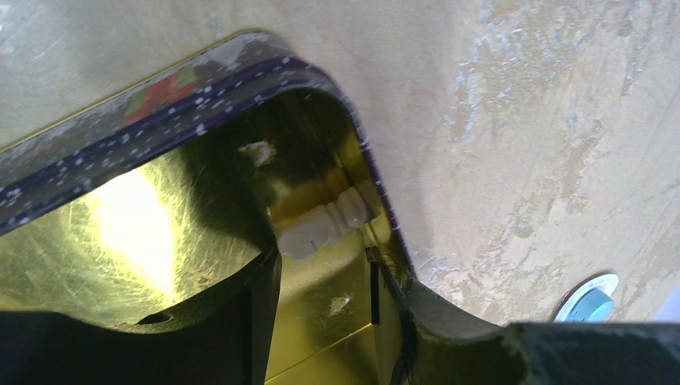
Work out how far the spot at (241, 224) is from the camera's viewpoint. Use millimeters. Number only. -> 140
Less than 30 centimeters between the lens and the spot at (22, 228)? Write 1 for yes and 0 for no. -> 1
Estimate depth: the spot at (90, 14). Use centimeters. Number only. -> 9.0
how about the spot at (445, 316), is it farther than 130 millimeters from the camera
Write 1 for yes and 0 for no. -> 0
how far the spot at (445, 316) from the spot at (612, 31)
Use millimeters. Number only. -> 164
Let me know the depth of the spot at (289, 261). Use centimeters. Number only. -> 16.0
